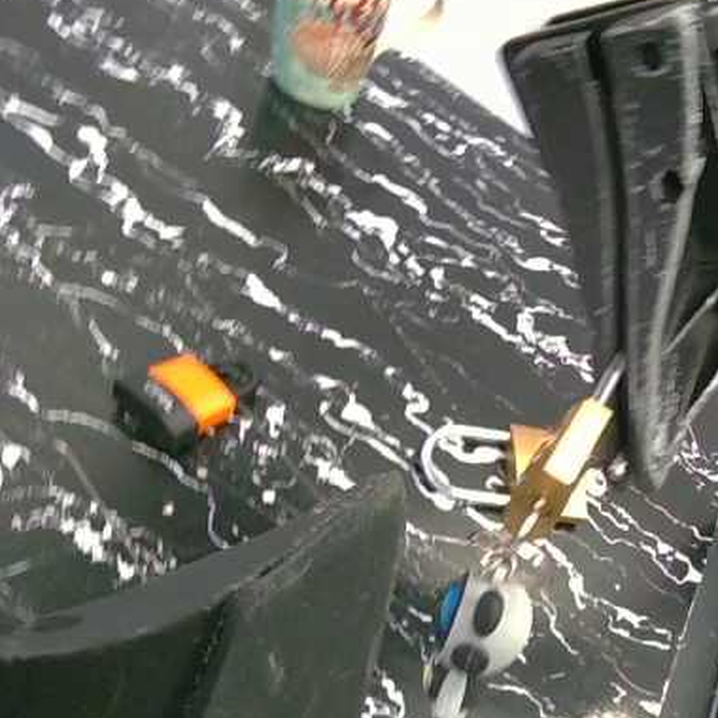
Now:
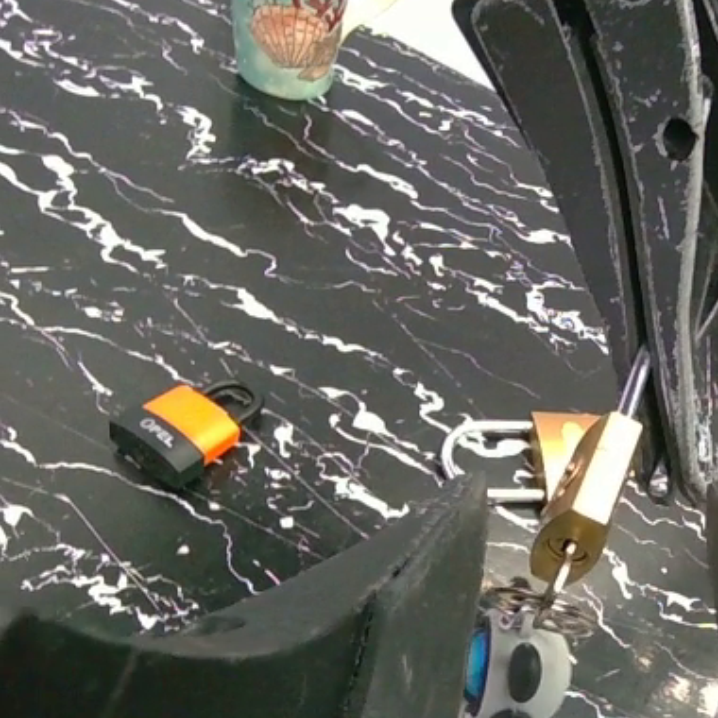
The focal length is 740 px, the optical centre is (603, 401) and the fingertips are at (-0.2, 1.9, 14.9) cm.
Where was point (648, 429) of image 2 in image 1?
[615, 420]
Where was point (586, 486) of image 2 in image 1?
[557, 453]
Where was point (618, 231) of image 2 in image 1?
[611, 255]
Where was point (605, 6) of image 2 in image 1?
[625, 73]
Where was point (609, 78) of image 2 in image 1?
[618, 130]
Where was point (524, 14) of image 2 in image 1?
[556, 68]
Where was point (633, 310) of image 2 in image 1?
[615, 321]
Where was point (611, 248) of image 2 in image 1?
[603, 268]
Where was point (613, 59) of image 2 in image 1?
[625, 115]
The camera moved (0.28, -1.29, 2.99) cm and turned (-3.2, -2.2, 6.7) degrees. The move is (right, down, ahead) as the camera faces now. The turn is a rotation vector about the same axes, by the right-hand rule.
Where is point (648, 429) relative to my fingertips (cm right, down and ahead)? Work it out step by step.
Match in image 1: (615, 420)
Lens distortion: small
Corrected for the turn = (615, 420) rotated by (3.2, 2.2, -6.7) degrees = (643, 376)
Disparity in y = 376 − 429 = -53 px
Pixels from centre = 376 − 401 = -25 px
Depth = (focal length × move down − pixels from centre × move ahead) ÷ disparity = (740 × (-1.29) − (-25) × 2.99) ÷ (-53) = (-954.6 − (-74.75)) ÷ (-53) = -879.85 ÷ (-53) = 16.6 cm
Right of the camera = (x − centre x) × depth ÷ focal length = (648 − 603) × 16.6 ÷ 740 = 1.0 cm
Down from the camera = (y − centre y) × depth ÷ focal length = (429 − 401) × 16.6 ÷ 740 = 0.6 cm
Offset = (right, down, depth) − fingertips = (1.0, 0.6, 16.6) − (-0.2, 1.9, 14.9) = (1.2, -1.3, 1.7) cm
Is that point where the fingertips would close? no
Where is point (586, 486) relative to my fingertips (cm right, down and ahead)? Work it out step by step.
Match in image 1: (557, 453)
Lens distortion: small
Corrected for the turn = (557, 453) rotated by (3.2, 2.2, -6.7) degrees = (589, 415)
Disparity in y = 415 − 486 = -71 px
Pixels from centre = 415 − 401 = 14 px
Depth = (focal length × move down − pixels from centre × move ahead) ÷ disparity = (740 × (-1.29) − 14 × 2.99) ÷ (-71) = (-954.6 − 41.86) ÷ (-71) = -996.46 ÷ (-71) = 14.0 cm
Right of the camera = (x − centre x) × depth ÷ focal length = (586 − 603) × 14.0 ÷ 740 = -0.3 cm
Down from the camera = (y − centre y) × depth ÷ focal length = (486 − 401) × 14.0 ÷ 740 = 1.6 cm
Offset = (right, down, depth) − fingertips = (-0.3, 1.6, 14.0) − (-0.2, 1.9, 14.9) = (-0.1, -0.3, -0.9) cm
Is that point where the fingertips would close? yes
